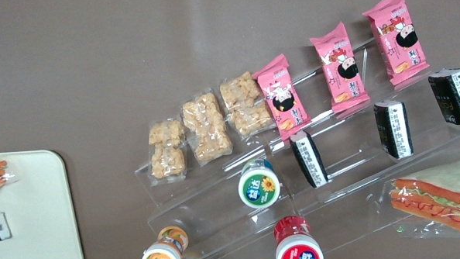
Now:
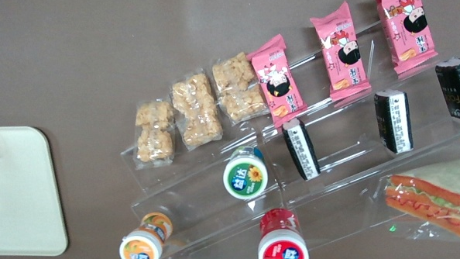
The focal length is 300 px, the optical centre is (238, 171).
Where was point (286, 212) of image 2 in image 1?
[299, 218]
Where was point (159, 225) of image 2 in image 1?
[177, 238]
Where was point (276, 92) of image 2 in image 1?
[282, 107]
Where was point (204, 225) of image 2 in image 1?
[216, 237]
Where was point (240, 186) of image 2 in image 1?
[254, 196]
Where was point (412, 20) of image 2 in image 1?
[403, 36]
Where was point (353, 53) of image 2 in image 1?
[351, 68]
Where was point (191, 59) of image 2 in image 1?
[199, 80]
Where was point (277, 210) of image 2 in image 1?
[290, 217]
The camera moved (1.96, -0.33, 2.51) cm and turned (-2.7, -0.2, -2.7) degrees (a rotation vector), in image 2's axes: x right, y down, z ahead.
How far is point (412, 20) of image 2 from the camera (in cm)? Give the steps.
In image 1: (403, 36)
Lens distortion: small
With the camera's turn undone = (403, 36) rotated by (2.7, 0.2, 2.7) degrees = (415, 27)
Parallax in y = 27 − 20 = 7 px, too small to triangulate
Depth ≈ 40.0 cm
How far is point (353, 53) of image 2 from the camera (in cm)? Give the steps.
In image 1: (351, 68)
Lens distortion: small
With the camera's turn undone = (351, 68) rotated by (2.7, 0.2, 2.7) degrees = (359, 57)
Parallax in x = 359 − 353 = 6 px, too small to triangulate
Depth ≈ 41.5 cm
